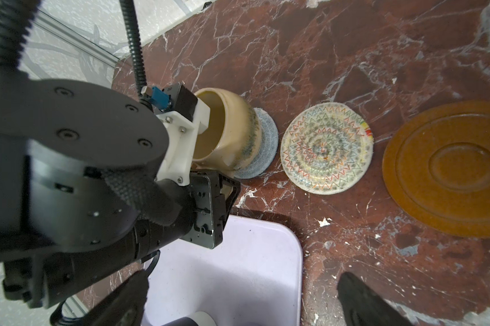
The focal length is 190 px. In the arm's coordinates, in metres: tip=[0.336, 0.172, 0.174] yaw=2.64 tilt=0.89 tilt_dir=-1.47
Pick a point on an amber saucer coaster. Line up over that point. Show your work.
Amber saucer coaster: at (452, 167)
Going straight down, the gripper lands at: (317, 243)
Error right in the image ≈ 0.122 m
Error up in the image ≈ 0.067 m
Image right, in the arm's axes = (cos(yaw), sin(yaw)) = (cos(2.64), sin(2.64)) = (-0.877, 0.481)
Image up, in the arm's axes = (-sin(yaw), cos(yaw)) = (-0.481, -0.877)
Move = error right × image right + error up × image up = 0.122 × (-0.877, 0.481) + 0.067 × (-0.481, -0.877) = (-0.139, 0.000) m
Goal = tip + move = (0.336, 0.172) + (-0.139, 0.000) = (0.197, 0.172) m
Distance to move = √((-0.139)² + 0.000²) = 0.139 m
Already lined up (within 0.02 m)? 0.139 ≥ 0.02, so no
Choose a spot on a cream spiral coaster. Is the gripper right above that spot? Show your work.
Cream spiral coaster: at (326, 148)
Going straight down, the gripper lands at: (317, 243)
Error right in the image ≈ 0.023 m
Error up in the image ≈ 0.104 m
Image right, in the arm's axes = (cos(yaw), sin(yaw)) = (cos(2.64), sin(2.64)) = (-0.877, 0.481)
Image up, in the arm's axes = (-sin(yaw), cos(yaw)) = (-0.481, -0.877)
Move = error right × image right + error up × image up = 0.023 × (-0.877, 0.481) + 0.104 × (-0.481, -0.877) = (-0.070, -0.080) m
Goal = tip + move = (0.336, 0.172) + (-0.070, -0.080) = (0.266, 0.092) m
Distance to move = √((-0.070)² + (-0.080)²) = 0.106 m
Lined up (within 0.02 m)? 0.106 ≥ 0.02, so no
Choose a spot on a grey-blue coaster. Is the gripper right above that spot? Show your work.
Grey-blue coaster: at (266, 143)
Going straight down, the gripper lands at: (317, 243)
Error right in the image ≈ -0.057 m
Error up in the image ≈ 0.126 m
Image right, in the arm's axes = (cos(yaw), sin(yaw)) = (cos(2.64), sin(2.64)) = (-0.877, 0.481)
Image up, in the arm's axes = (-sin(yaw), cos(yaw)) = (-0.481, -0.877)
Move = error right × image right + error up × image up = -0.057 × (-0.877, 0.481) + 0.126 × (-0.481, -0.877) = (-0.011, -0.138) m
Goal = tip + move = (0.336, 0.172) + (-0.011, -0.138) = (0.325, 0.034) m
Distance to move = √((-0.011)² + (-0.138)²) = 0.138 m
Lined up (within 0.02 m)? 0.138 ≥ 0.02, so no
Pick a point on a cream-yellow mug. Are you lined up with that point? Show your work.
Cream-yellow mug: at (233, 129)
Going straight down, the gripper lands at: (317, 243)
Error right in the image ≈ -0.059 m
Error up in the image ≈ 0.120 m
Image right, in the arm's axes = (cos(yaw), sin(yaw)) = (cos(2.64), sin(2.64)) = (-0.877, 0.481)
Image up, in the arm's axes = (-sin(yaw), cos(yaw)) = (-0.481, -0.877)
Move = error right × image right + error up × image up = -0.059 × (-0.877, 0.481) + 0.120 × (-0.481, -0.877) = (-0.006, -0.134) m
Goal = tip + move = (0.336, 0.172) + (-0.006, -0.134) = (0.330, 0.038) m
Distance to move = √((-0.006)² + (-0.134)²) = 0.134 m
Lined up (within 0.02 m)? 0.134 ≥ 0.02, so no
